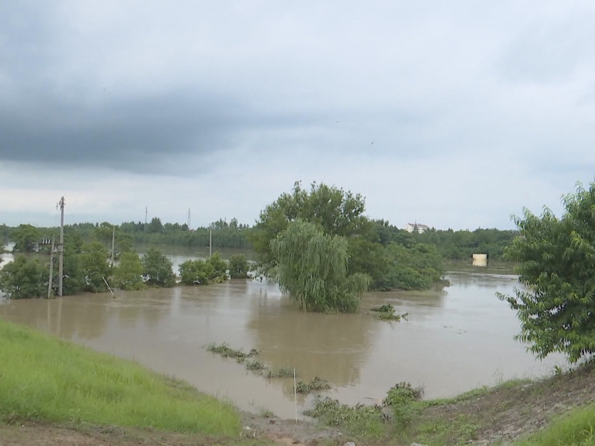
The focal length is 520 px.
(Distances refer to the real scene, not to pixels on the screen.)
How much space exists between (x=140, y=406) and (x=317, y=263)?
2012cm

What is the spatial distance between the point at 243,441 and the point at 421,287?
39.3 m

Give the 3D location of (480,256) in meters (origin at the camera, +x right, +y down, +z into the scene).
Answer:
(27.48, 5.01, 76.36)

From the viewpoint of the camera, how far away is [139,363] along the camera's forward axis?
1501 centimetres

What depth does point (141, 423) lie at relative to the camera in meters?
7.04

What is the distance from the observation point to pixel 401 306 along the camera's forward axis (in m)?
33.2

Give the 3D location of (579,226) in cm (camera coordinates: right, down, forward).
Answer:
(476, 7, 851)

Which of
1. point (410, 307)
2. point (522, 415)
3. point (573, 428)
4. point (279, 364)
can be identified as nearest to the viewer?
point (573, 428)

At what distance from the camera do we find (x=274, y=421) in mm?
9916

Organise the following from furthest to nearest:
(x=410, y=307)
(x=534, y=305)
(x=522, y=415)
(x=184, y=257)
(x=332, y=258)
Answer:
(x=184, y=257) → (x=410, y=307) → (x=332, y=258) → (x=534, y=305) → (x=522, y=415)

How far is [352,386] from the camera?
44.9 ft

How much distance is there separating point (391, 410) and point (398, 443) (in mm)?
2652

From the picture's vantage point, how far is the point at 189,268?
4270 centimetres

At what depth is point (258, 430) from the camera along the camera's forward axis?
863 centimetres

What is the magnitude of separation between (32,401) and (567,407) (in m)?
6.47

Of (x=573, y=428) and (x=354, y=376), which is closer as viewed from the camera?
(x=573, y=428)

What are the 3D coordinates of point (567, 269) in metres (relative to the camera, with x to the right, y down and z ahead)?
(4.60, 0.80, 8.57)

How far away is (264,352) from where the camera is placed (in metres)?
18.2

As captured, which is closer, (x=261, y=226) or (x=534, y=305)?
(x=534, y=305)

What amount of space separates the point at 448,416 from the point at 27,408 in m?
6.36

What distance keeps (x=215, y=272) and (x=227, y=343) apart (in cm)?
2714

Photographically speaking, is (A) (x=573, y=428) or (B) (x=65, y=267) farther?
(B) (x=65, y=267)

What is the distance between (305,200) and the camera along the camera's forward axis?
3527 centimetres
